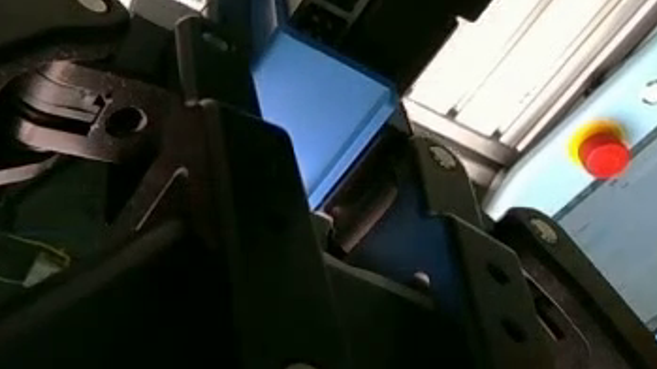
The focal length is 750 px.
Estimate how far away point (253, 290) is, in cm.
7.3
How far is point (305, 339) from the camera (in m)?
0.071
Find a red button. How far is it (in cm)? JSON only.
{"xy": [603, 153], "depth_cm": 47.5}
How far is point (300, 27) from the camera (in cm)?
12.8
